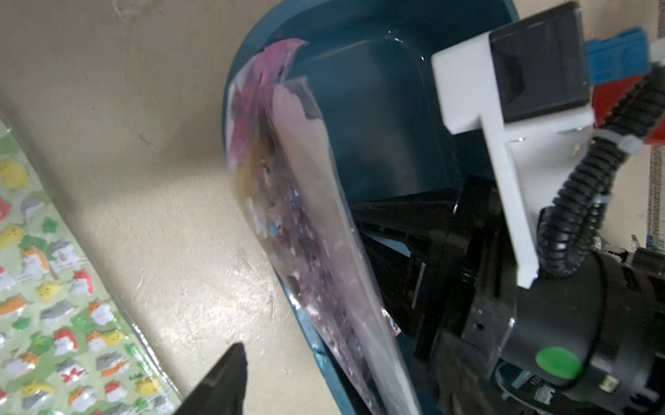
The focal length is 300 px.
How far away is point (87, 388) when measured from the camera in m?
0.164

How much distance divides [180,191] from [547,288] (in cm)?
17.6

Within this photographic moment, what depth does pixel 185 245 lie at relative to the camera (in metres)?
0.168

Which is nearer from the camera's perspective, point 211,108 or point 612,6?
point 211,108

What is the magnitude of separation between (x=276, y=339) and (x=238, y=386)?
114 mm

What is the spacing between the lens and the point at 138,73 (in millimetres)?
145

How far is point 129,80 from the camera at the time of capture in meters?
0.144

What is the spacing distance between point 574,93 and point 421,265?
0.089m

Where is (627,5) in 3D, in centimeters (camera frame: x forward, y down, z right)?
(29.8, -20.4, 31.8)

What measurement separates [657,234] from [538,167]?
533mm

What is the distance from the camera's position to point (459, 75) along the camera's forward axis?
102 millimetres

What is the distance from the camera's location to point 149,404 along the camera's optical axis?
0.582 feet

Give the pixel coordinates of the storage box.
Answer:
[372, 7]

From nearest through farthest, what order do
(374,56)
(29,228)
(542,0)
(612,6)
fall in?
1. (29,228)
2. (374,56)
3. (542,0)
4. (612,6)

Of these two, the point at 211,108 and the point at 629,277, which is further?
the point at 211,108

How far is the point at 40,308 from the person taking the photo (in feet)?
0.489

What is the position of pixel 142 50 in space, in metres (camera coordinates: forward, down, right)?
(0.143, -0.070, -0.090)

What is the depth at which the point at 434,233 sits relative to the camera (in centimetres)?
14.2
